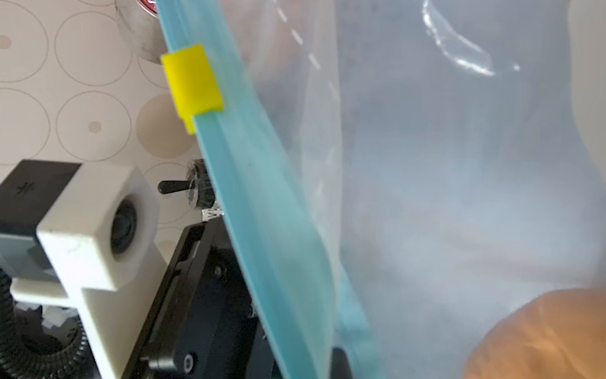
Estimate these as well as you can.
Prompt: Looking at this photo, is the surface at column 10, row 105 or the surface at column 200, row 108 farther from where the picture was taken?
Response: The farther one is the surface at column 10, row 105.

Prompt: Looking at this photo, is the surface at column 139, row 329 or the surface at column 126, row 175 farther from where the picture was taken?
Response: The farther one is the surface at column 139, row 329.

Prompt: Looking at this photo, is the surface at column 204, row 350 or the surface at column 58, row 142 farther from where the picture was taken?
Response: The farther one is the surface at column 58, row 142.

Prompt: How much distance lies between the surface at column 126, row 175 and the surface at column 58, row 142, point to point?
Response: Around 59.3 centimetres, point to point.

Prompt: How far does the surface at column 174, row 27 lie from the point of view of this shot?
Response: About 11.0 centimetres from the camera.

